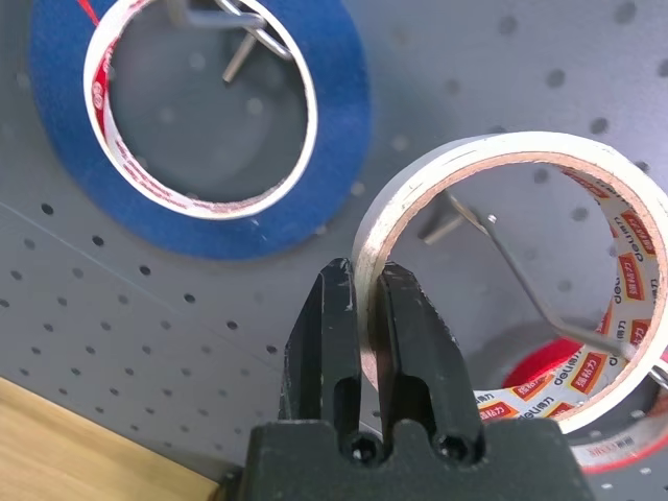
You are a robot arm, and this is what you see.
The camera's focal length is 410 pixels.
Q: Which is further off, the surface at (442, 402) or the surface at (268, 125)?
A: surface at (268, 125)
Q: Which is further off, the surface at (349, 49) or the surface at (151, 199)?
A: surface at (151, 199)
Q: Which is further off, the surface at (57, 236) or the surface at (534, 106)?
A: surface at (57, 236)
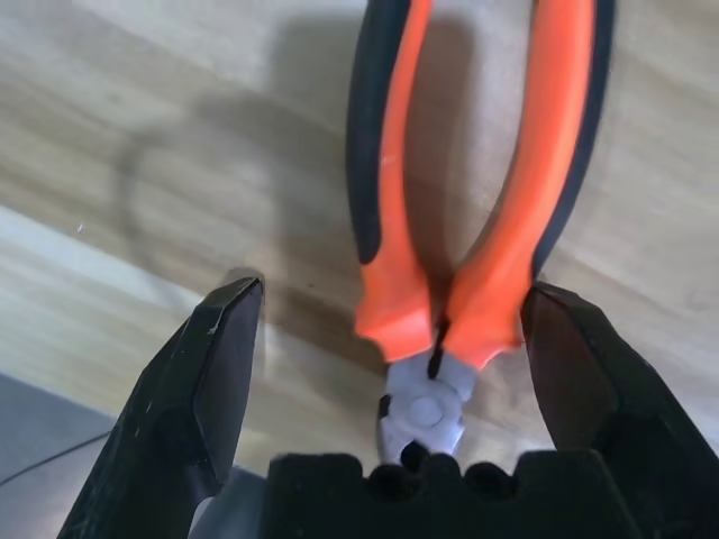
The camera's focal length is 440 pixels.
Q: Which is further off, the surface at (182, 405) or the surface at (37, 156)?
A: surface at (37, 156)
Q: Which is further off, the surface at (538, 157) or the surface at (46, 292)?
A: surface at (46, 292)
